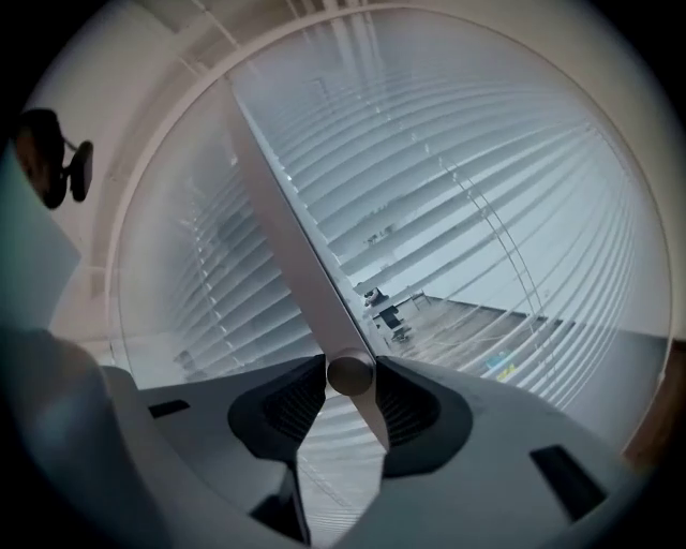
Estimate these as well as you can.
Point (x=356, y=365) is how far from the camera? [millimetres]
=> 97 mm
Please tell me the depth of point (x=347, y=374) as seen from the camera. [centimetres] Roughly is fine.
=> 10 cm
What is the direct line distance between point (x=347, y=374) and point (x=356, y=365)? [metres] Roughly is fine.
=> 0.01 m
